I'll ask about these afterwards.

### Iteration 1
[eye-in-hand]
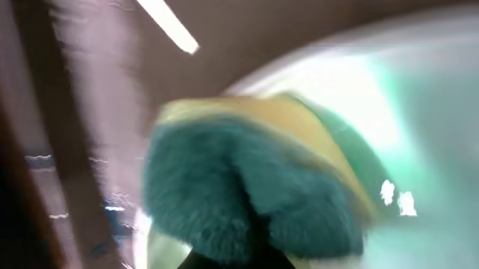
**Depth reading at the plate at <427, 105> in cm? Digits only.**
7.2

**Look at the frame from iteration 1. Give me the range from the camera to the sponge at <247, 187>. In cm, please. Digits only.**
7.4

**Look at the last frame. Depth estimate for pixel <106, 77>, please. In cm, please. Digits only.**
8.2


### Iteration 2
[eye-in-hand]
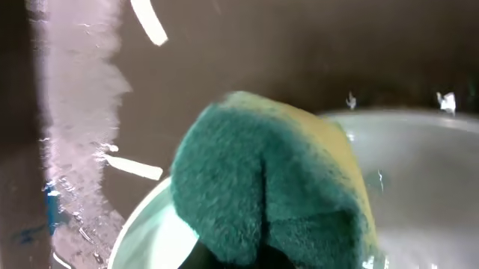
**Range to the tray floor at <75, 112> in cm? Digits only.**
8.6

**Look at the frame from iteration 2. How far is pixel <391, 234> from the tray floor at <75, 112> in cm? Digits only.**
12.8

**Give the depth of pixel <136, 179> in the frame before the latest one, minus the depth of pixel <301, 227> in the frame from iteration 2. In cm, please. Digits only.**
3.2

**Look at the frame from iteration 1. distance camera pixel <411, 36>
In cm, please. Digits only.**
6.5

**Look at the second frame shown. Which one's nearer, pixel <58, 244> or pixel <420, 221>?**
pixel <420, 221>

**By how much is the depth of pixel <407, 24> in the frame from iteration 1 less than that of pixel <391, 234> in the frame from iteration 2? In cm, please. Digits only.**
3.1

